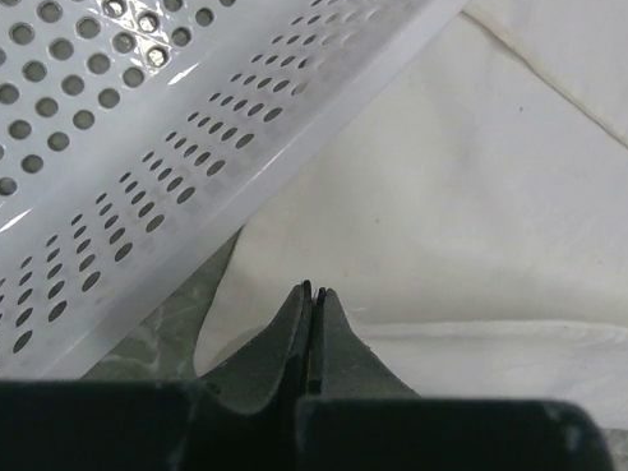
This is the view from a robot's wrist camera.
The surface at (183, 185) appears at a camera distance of fifteen centimetres.
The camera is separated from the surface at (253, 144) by fourteen centimetres.
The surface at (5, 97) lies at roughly eighteen centimetres from the camera.
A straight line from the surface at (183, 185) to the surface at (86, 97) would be seven centimetres long.
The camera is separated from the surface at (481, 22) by twenty-five centimetres.
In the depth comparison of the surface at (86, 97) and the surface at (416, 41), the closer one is the surface at (416, 41).
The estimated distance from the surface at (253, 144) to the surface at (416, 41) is five centimetres.
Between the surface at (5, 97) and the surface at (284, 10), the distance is eleven centimetres.
